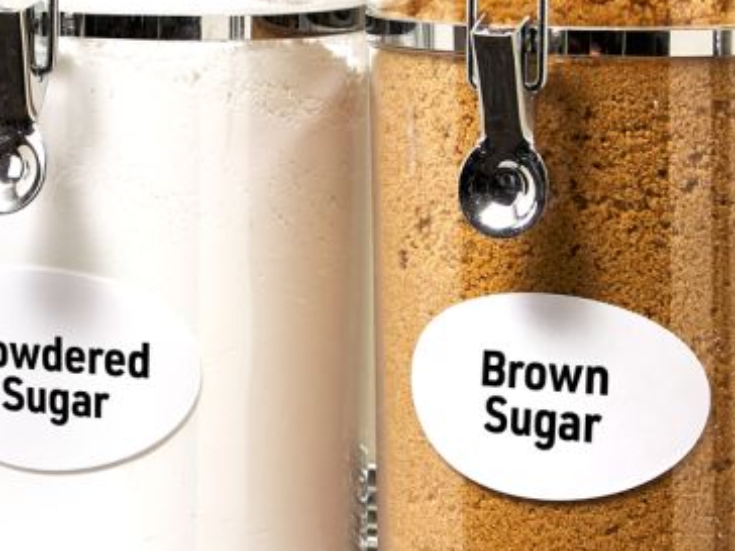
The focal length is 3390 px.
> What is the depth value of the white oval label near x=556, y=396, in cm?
84.0 cm
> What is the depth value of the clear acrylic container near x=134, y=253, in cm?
87.7 cm
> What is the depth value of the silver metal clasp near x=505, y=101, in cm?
82.5 cm
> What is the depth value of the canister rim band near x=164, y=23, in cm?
86.9 cm
